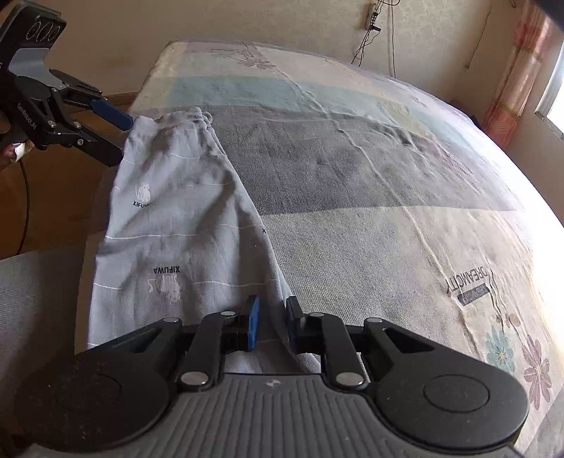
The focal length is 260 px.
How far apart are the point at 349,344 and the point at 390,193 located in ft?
0.851

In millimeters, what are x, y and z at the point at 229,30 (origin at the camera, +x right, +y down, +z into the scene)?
(-248, -1180, 1096)

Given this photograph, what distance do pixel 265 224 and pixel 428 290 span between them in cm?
16.3

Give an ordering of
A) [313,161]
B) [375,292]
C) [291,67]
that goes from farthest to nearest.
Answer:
1. [291,67]
2. [313,161]
3. [375,292]

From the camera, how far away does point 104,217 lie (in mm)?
195

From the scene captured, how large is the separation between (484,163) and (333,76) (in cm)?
50.2

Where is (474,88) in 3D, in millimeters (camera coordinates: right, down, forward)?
(1872, -1429, 1578)

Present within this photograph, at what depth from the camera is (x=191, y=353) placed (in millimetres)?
66

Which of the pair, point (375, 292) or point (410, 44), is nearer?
point (375, 292)

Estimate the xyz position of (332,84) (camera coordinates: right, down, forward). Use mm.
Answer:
(145, -390, 554)

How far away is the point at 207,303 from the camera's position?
0.161 m

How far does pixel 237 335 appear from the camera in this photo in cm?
9.2

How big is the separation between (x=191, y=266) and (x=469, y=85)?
2765 millimetres

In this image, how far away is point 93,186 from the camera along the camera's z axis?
0.862m

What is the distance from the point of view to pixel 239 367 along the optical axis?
0.135m

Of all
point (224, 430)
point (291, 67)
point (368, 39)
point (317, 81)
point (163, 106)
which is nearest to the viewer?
point (224, 430)

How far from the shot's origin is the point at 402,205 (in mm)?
279

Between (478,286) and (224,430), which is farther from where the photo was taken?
(478,286)

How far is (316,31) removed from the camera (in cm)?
119.8

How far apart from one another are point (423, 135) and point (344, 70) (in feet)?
1.474

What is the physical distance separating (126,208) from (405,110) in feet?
2.331

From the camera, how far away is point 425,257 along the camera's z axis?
0.776 feet
